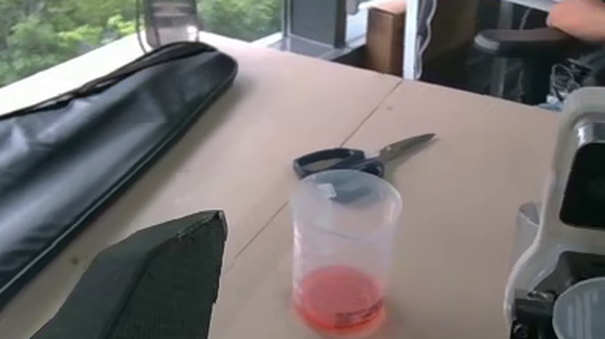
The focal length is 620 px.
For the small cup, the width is 6.3 cm.
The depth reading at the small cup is 39.4 cm.
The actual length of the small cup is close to 11.0 cm.
